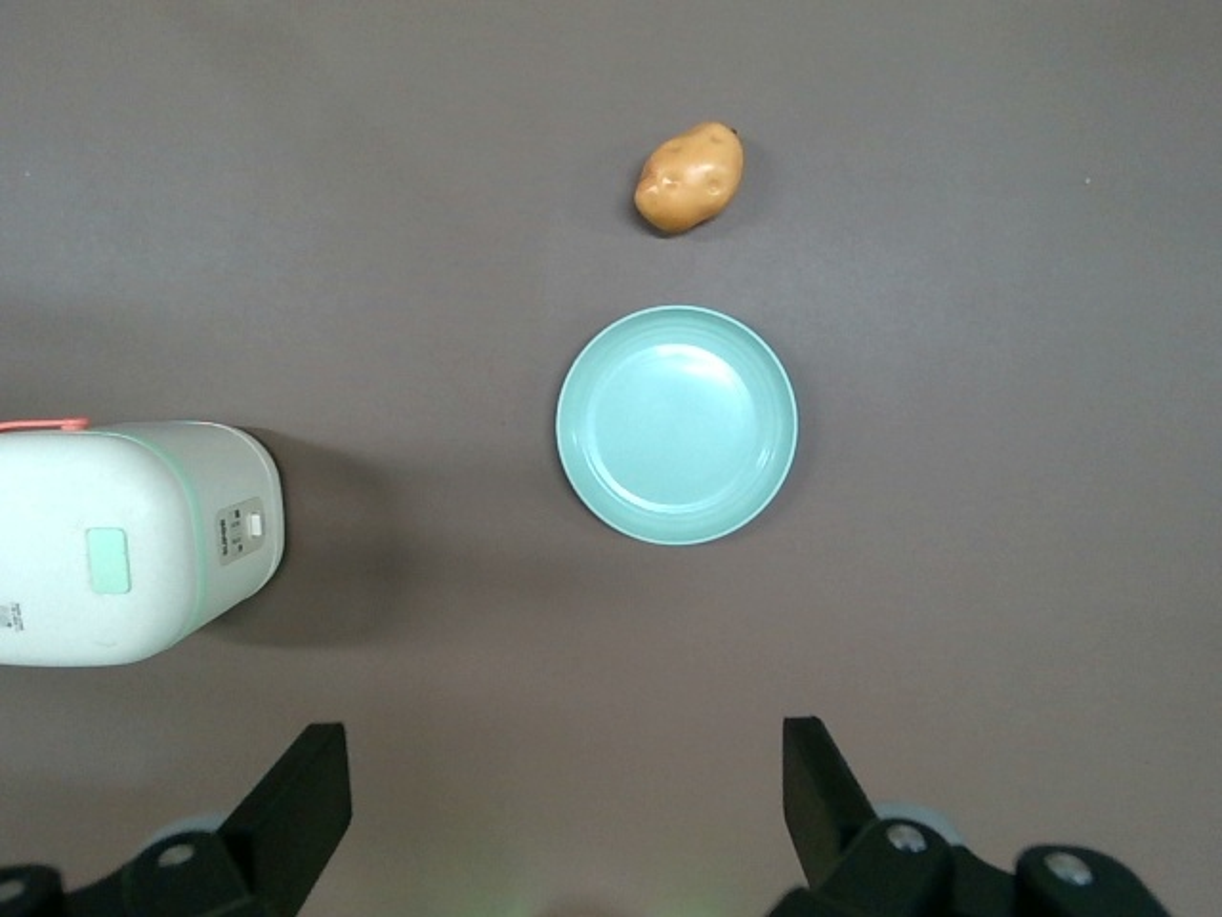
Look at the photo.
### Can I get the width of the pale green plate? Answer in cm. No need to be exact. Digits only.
20

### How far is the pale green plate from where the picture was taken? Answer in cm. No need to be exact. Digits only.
62

